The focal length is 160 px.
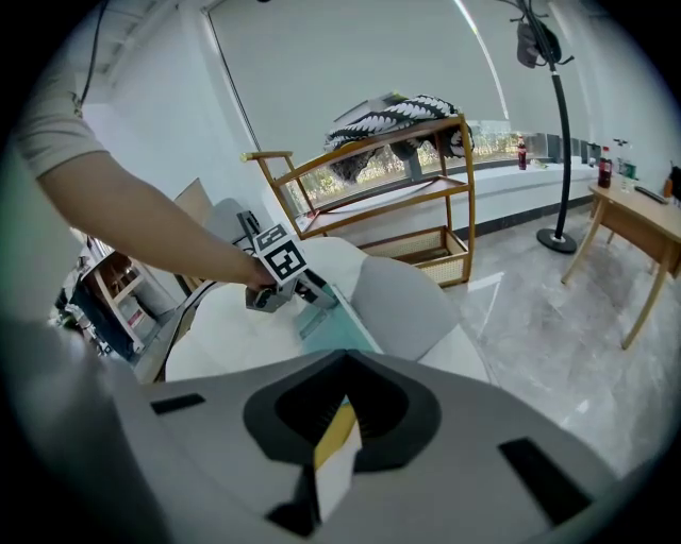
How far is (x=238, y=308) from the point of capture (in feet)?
1.477

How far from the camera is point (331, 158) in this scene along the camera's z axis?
0.418 meters

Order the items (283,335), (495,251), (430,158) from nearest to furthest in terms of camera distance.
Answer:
(283,335), (495,251), (430,158)

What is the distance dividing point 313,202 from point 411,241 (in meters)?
0.768

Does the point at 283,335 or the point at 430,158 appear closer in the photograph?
the point at 283,335

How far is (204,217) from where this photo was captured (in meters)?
0.756

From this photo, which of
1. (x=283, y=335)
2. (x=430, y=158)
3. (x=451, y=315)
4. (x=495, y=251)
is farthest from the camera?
(x=430, y=158)

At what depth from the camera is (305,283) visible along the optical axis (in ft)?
0.981

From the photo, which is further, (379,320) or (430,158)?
(430,158)

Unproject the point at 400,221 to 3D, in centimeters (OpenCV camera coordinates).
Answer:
(31.9, -31.0, 88.4)

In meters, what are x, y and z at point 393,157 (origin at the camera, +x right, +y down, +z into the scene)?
(0.323, -0.800, 0.931)

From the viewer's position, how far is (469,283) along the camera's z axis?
25.91 inches

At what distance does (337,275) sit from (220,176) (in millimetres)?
959

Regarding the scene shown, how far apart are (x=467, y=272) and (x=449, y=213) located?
0.313 meters

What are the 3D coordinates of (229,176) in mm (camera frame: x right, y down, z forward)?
(-669, -563, 719)

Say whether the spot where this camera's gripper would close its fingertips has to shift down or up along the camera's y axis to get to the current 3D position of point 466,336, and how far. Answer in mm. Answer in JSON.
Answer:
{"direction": "down", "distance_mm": 71}

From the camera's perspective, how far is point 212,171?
692mm

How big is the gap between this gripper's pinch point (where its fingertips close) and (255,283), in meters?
0.233

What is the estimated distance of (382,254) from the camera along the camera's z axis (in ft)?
3.101

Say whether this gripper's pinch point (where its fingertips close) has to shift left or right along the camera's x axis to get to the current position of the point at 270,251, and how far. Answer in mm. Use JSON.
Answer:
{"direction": "left", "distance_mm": 110}

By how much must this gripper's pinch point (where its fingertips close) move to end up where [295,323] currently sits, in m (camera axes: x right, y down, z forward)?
(-0.133, 0.083, 0.317)

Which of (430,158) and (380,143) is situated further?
(430,158)

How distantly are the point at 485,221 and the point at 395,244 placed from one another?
0.660 meters

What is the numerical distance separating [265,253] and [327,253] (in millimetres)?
242

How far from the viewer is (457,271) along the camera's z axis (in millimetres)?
621

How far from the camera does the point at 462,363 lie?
0.229 meters

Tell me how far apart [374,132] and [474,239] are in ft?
1.764
